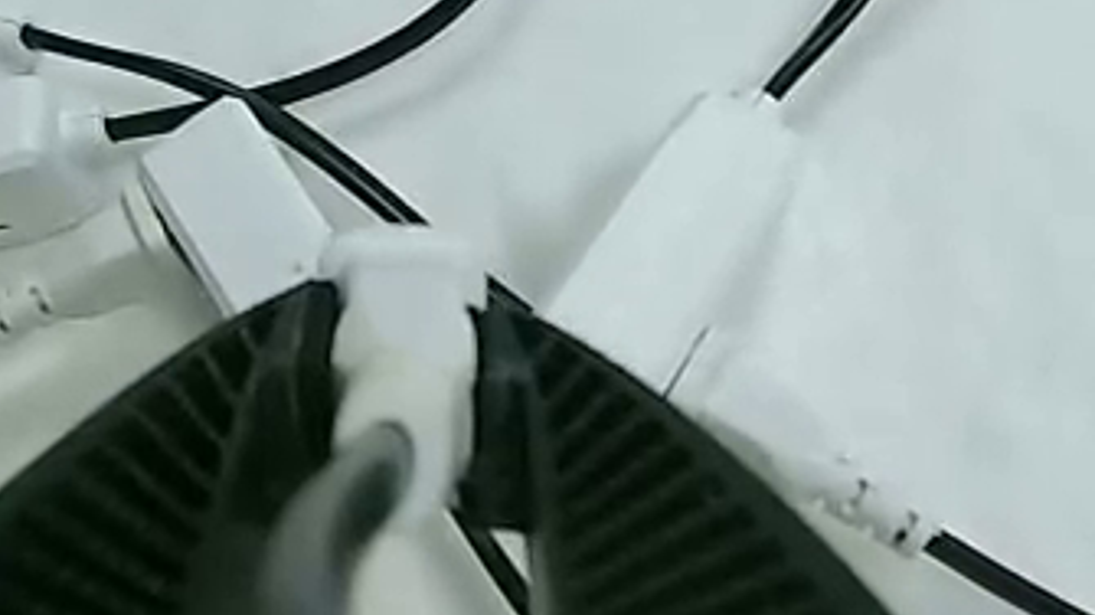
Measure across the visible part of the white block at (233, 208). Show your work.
Real size ≈ 2.0 cm
Opposite edges: (180, 243), (293, 171)
Apparent size = √((293 − 180)² + (243 − 171)²) = 134 px
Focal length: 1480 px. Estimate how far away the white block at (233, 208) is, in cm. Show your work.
Depth = focal length × real size ÷ apparent size = 1480 × 2.0 ÷ 134 = 22.1 cm
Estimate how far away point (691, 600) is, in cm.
9.5
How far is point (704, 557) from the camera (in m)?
0.099
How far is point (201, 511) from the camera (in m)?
0.105
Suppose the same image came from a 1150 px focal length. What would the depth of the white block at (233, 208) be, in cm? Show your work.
Depth = focal length × real size ÷ apparent size = 1150 × 2.0 ÷ 134 = 17.2 cm
